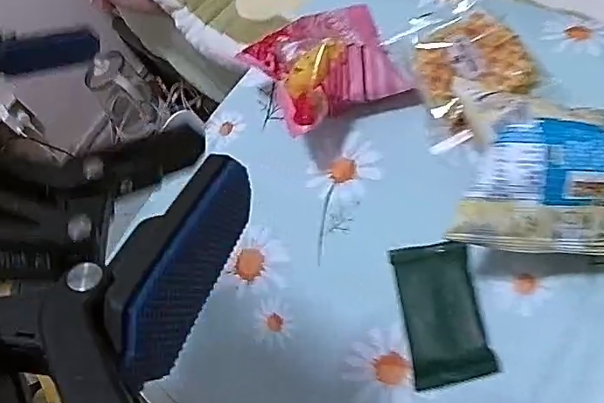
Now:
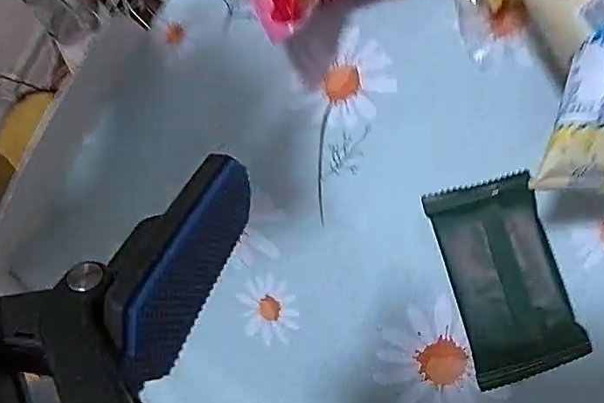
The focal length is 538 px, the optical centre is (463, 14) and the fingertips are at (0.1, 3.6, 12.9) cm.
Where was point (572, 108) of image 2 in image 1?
[474, 188]
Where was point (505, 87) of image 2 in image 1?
[458, 178]
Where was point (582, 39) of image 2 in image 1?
[489, 142]
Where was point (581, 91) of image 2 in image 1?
[481, 176]
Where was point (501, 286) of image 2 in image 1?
[437, 317]
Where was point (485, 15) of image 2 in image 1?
[449, 125]
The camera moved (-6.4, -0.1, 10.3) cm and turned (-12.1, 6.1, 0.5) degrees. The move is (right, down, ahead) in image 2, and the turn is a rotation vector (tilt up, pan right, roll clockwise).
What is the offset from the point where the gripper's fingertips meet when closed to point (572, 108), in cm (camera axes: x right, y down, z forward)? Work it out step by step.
Match in image 1: (474, 188)
Lens distortion: small
Without the rotation = (474, 188) rotated by (12.1, -6.1, -0.5) degrees = (418, 69)
Parallax in x = 418 - 572 = -154 px
Pixels from centre = 418 - 463 = -45 px
Depth = (focal length × move right - pixels from centre × move ahead) / parallax = (538 × (-6.4) - (-45) × 10.3) / (-154) = (-3443.2 - (-463.5)) / (-154) = -2979.7 / (-154) = 19.3 cm
Right of the camera = (x - centre x) × depth / focal length = (572 - 463) × 19.3 / 538 = 3.9 cm
Down from the camera = (y - centre y) × depth / focal length = (108 - 14) × 19.3 / 538 = 3.4 cm
Offset = (right, down, depth) - fingertips = (3.9, 3.4, 19.3) - (0.1, 3.6, 12.9) = (3.8, -0.2, 6.4) cm
Between the fingers? no
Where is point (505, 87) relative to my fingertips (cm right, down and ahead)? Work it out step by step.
Match in image 1: (458, 178)
Lens distortion: small
Without the rotation = (458, 178) rotated by (12.1, -6.1, -0.5) degrees = (402, 61)
Parallax in x = 402 - 505 = -103 px
Pixels from centre = 402 - 463 = -61 px
Depth = (focal length × move right - pixels from centre × move ahead) / parallax = (538 × (-6.4) - (-61) × 10.3) / (-103) = (-3443.2 - (-628.3)) / (-103) = -2814.9 / (-103) = 27.3 cm
Right of the camera = (x - centre x) × depth / focal length = (505 - 463) × 27.3 / 538 = 2.1 cm
Down from the camera = (y - centre y) × depth / focal length = (87 - 14) × 27.3 / 538 = 3.7 cm
Offset = (right, down, depth) - fingertips = (2.1, 3.7, 27.3) - (0.1, 3.6, 12.9) = (2.0, 0.1, 14.4) cm
Between the fingers? no
